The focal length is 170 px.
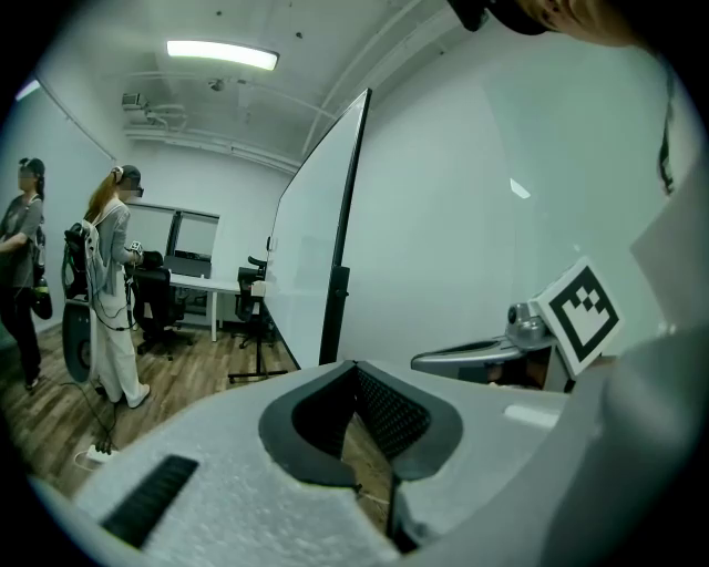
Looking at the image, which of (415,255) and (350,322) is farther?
(350,322)

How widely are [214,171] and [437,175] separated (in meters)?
3.333

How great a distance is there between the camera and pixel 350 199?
13.71 inches

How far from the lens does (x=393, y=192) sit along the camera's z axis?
1260 millimetres

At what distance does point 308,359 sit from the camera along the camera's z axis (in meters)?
0.401

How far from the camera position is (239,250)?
2.451 meters

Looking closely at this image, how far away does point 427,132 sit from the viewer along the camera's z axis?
1.003m

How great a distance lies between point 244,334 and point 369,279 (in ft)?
7.362

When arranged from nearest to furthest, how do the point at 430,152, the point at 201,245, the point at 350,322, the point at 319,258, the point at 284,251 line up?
the point at 319,258 < the point at 284,251 < the point at 430,152 < the point at 350,322 < the point at 201,245

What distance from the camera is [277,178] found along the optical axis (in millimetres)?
2661

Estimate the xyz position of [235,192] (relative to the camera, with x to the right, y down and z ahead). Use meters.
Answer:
(-2.035, -1.526, 2.293)

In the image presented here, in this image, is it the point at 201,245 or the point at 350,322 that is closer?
the point at 350,322

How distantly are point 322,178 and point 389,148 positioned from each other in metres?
1.413

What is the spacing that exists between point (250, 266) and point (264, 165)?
1.877 m

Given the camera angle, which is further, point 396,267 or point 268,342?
point 268,342

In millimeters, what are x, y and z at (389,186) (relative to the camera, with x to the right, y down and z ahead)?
(296, -819, 1312)

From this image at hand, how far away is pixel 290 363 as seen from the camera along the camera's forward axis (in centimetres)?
183.4

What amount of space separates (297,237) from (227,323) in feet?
8.987

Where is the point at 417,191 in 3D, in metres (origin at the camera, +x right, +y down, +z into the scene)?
(0.439, -0.641, 1.058)

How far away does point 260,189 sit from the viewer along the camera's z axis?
2.530 metres

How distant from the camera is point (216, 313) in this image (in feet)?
7.352

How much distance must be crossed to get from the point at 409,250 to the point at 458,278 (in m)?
0.384

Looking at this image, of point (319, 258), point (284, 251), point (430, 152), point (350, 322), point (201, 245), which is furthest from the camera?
point (201, 245)
